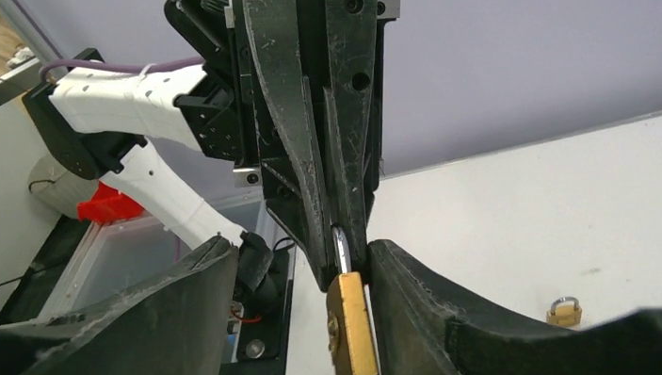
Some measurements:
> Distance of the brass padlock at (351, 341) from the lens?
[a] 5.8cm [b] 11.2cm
[b] 11.2cm
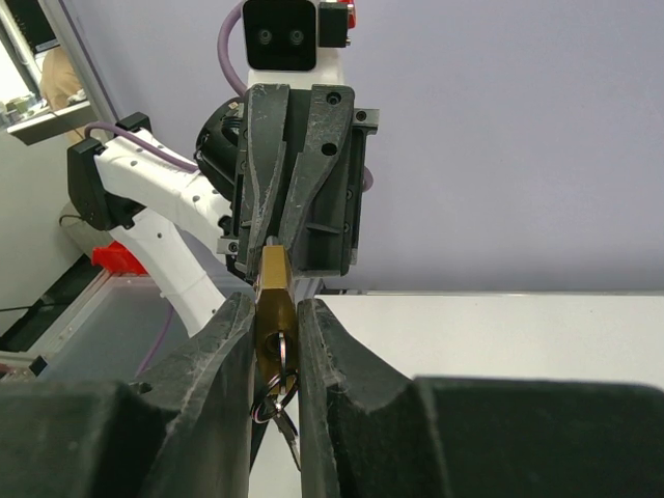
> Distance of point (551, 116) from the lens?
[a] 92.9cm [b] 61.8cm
[b] 61.8cm
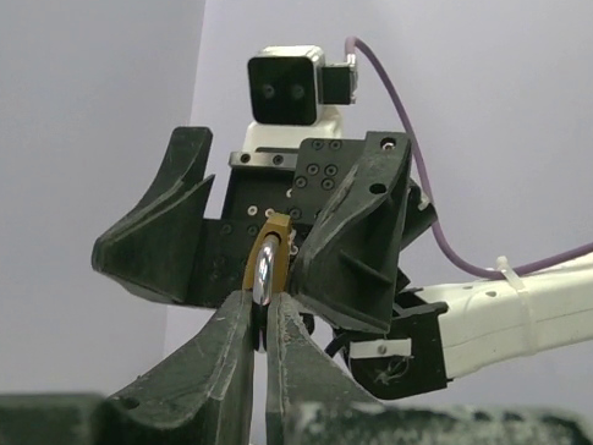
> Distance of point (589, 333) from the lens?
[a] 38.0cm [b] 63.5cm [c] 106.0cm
[a] 38.0cm
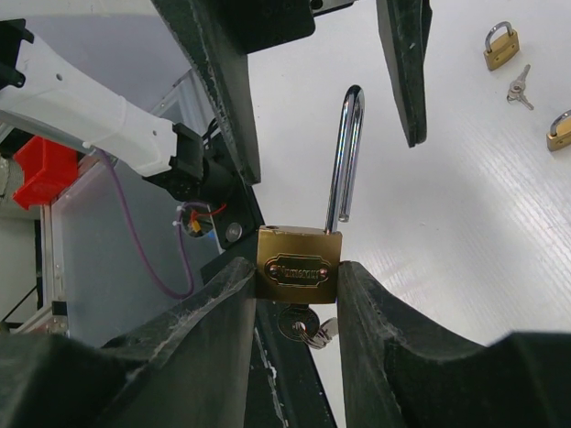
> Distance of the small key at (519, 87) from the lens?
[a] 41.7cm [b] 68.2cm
[a] 41.7cm
